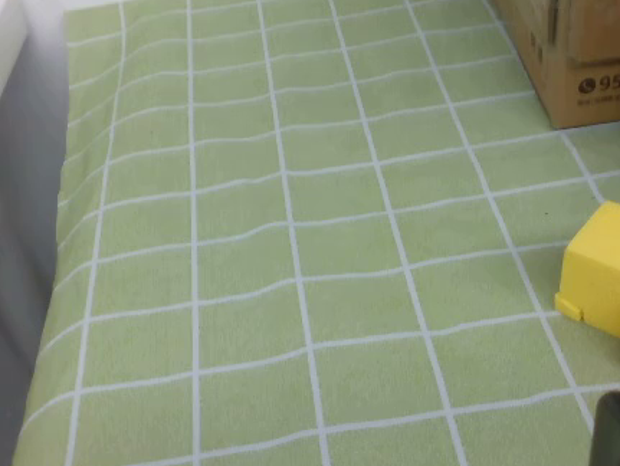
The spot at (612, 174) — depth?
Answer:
16.9 inches.
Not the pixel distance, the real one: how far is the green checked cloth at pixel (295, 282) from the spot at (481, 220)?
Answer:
3.7 inches.
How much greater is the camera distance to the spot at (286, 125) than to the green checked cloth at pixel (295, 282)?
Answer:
3.8 inches.
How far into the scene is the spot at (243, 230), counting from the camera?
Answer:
17.0 inches.
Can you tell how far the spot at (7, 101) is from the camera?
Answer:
27.5 inches.
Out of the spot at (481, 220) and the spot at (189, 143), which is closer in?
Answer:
The spot at (481, 220).
